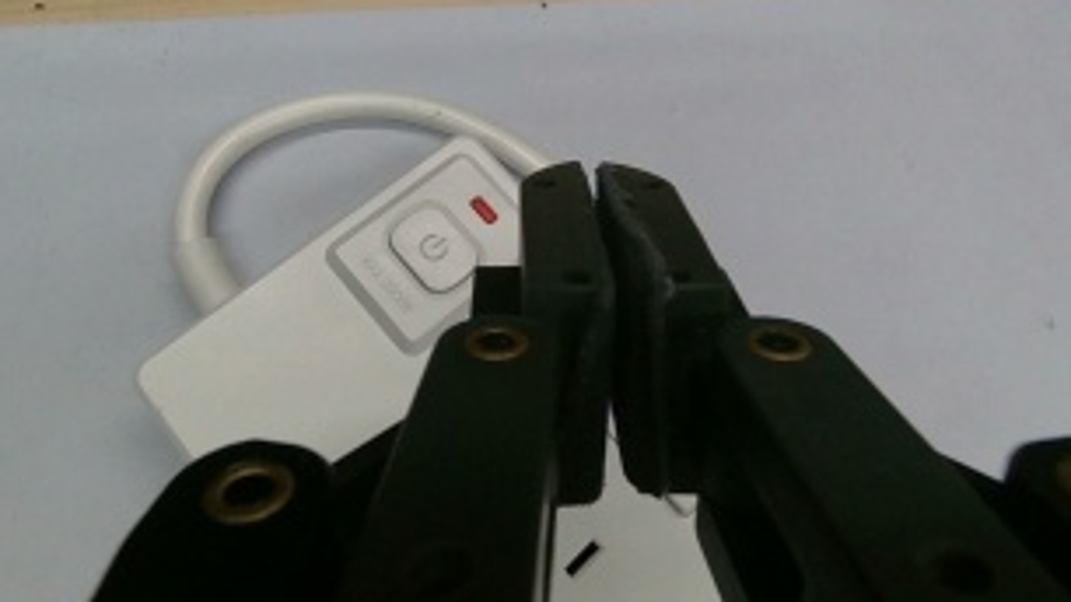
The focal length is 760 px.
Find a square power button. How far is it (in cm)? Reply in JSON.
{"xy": [432, 246], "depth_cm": 15.7}
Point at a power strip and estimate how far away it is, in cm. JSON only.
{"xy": [295, 369], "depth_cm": 14.7}
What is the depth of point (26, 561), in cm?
15.0
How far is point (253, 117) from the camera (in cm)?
18.5
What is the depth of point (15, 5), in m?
0.22
